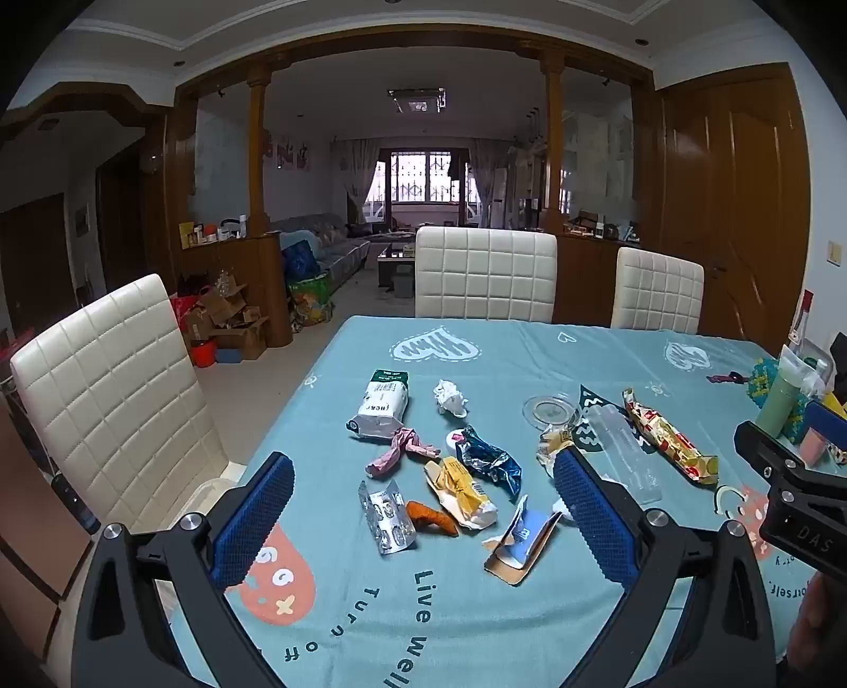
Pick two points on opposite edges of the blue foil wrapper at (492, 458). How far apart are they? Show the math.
Actual size: about 3.5 cm
Endpoints: (480, 475), (500, 448)
Apparent size = sqrt((500 - 480)^2 + (475 - 448)^2) = 34 px
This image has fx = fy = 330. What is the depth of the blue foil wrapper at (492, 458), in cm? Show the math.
Distance = focal length * actual size / apparent size = 330 * 3.5 / 34 = 34.0 cm
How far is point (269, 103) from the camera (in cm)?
263.4
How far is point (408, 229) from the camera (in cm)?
529.1
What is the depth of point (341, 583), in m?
0.22
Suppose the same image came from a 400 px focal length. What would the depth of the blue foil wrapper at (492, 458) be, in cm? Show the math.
Distance = focal length * actual size / apparent size = 400 * 3.5 / 34 = 41.2 cm
